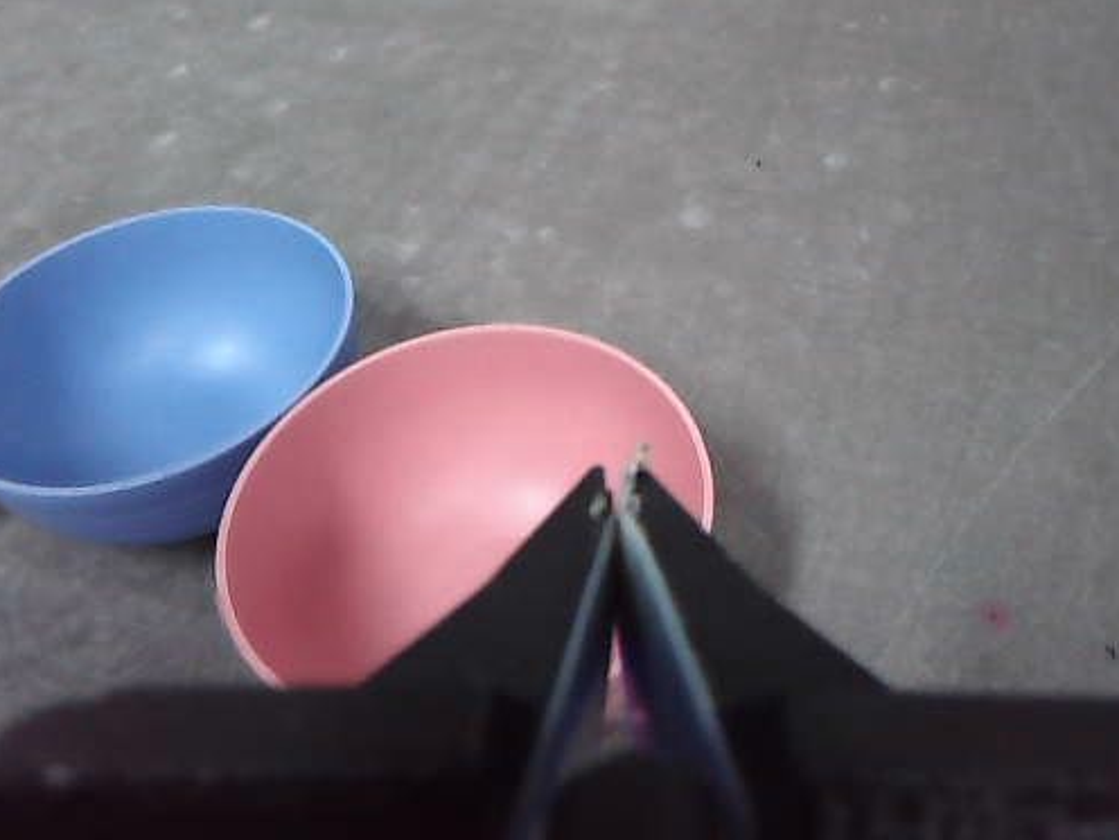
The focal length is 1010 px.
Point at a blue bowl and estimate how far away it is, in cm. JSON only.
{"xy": [138, 353], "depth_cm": 43.4}
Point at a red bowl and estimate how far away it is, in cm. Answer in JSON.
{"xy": [432, 513], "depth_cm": 37.3}
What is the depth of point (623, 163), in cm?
55.6
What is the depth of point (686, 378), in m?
0.438
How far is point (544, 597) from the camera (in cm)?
9.4
